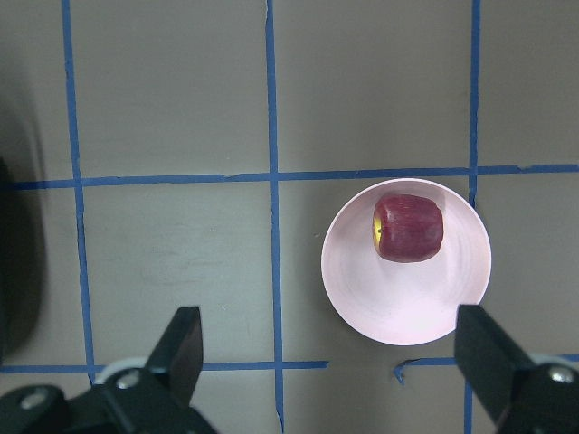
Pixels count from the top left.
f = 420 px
For the apple at x=407, y=221 versus the bowl at x=399, y=303, the item nearer the tool tip is the apple.
